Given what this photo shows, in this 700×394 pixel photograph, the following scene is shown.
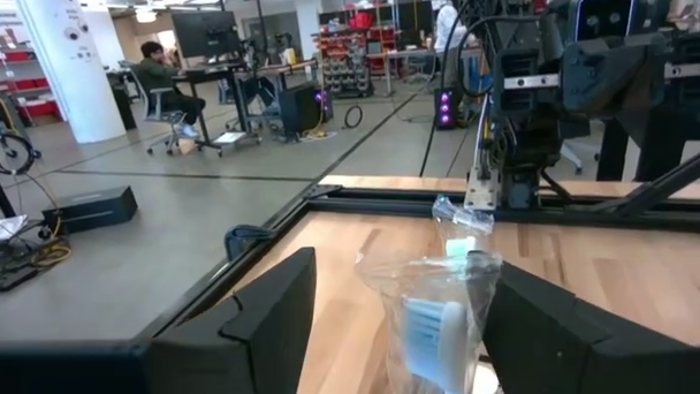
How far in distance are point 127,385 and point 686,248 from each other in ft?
2.132

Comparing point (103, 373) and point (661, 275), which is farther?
point (661, 275)

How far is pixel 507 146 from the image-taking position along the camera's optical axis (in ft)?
1.696

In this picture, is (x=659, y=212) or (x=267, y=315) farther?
(x=659, y=212)

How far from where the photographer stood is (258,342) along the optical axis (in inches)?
2.48

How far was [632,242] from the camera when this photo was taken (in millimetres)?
507

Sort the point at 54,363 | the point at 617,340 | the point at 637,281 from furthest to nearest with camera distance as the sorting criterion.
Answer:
the point at 637,281, the point at 617,340, the point at 54,363

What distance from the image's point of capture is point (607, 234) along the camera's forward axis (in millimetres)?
530

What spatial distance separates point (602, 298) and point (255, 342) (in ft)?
1.558

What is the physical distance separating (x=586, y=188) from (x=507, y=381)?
0.686m

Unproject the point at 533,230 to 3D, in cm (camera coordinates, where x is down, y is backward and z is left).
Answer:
(5.1, -55.2, -27.6)

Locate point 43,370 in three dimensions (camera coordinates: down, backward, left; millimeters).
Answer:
(17, -36, 29)

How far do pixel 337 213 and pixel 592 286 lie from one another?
1.388 ft

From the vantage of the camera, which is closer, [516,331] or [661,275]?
[516,331]

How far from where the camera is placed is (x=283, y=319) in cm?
7.6

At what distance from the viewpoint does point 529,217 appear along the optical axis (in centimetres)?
56.2

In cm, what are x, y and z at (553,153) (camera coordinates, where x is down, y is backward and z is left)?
(-5.9, -50.1, -27.8)

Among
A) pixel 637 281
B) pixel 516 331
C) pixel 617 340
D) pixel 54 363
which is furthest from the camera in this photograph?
pixel 637 281

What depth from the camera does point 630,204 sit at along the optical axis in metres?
0.528

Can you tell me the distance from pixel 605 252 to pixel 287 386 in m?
0.548

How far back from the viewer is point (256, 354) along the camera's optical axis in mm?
62

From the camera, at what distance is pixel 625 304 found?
402 mm

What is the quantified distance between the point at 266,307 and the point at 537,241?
0.540 m
